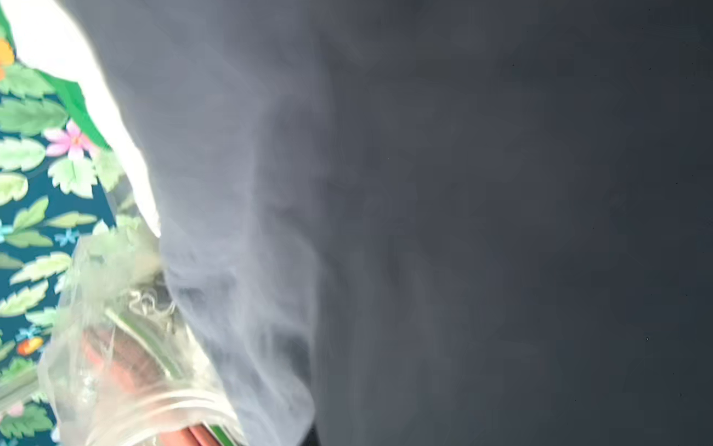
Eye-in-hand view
From the camera's point of view, is the spot at (50, 198) more than 100 cm away?
Answer: No.
From the camera's point of view, is the spot at (21, 337) more than 40 cm away?
Answer: Yes.
From the camera's point of view, is the spot at (33, 358) more than 60 cm away?
Answer: Yes.
